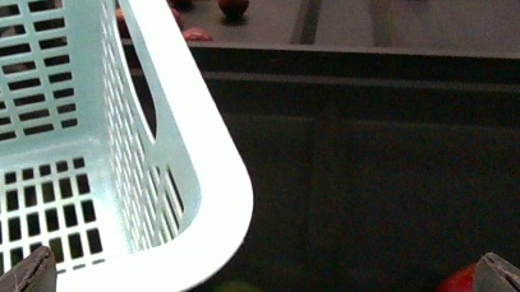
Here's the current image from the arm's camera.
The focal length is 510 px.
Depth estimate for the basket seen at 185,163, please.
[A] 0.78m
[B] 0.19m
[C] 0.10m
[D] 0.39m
B
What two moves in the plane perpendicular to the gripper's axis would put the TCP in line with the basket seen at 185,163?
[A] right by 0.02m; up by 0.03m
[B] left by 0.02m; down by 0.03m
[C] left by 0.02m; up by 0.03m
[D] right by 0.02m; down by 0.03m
B
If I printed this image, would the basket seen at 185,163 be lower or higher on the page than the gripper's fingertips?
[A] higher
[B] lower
A
